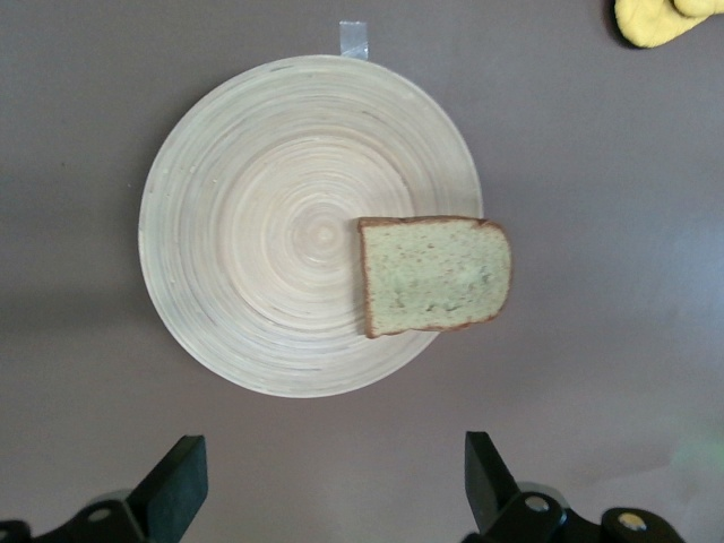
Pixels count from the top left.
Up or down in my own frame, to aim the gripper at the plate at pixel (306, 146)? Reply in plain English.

For pointing at the plate at pixel (306, 146), the required vertical shift in the gripper frame is up.

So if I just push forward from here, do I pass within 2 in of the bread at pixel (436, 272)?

No.

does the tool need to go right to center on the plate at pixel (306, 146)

No.

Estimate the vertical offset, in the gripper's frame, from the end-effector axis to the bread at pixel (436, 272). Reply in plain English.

For the arm to point straight at the bread at pixel (436, 272), its up/down shift in the end effector's frame is 4.5 cm up.

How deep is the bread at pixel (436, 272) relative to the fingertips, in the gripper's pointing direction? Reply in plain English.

For the fingertips to be even with the bread at pixel (436, 272), the arm must advance 24.9 cm.

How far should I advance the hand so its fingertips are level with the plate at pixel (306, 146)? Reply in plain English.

The approach-axis offset between the TCP and the plate at pixel (306, 146) is 22.0 cm.

